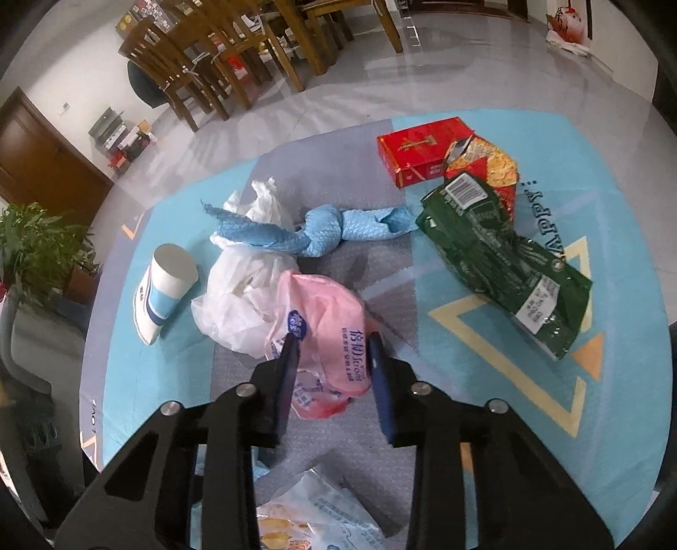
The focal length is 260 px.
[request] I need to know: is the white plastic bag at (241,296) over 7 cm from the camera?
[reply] yes
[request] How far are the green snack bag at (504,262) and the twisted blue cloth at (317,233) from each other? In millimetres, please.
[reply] 124 mm
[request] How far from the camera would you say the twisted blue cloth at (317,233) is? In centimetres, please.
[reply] 18.4 cm
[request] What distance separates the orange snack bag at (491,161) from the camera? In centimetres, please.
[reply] 15.7 cm
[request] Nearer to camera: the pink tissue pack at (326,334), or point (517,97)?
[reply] the pink tissue pack at (326,334)
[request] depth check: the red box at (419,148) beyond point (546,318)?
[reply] yes
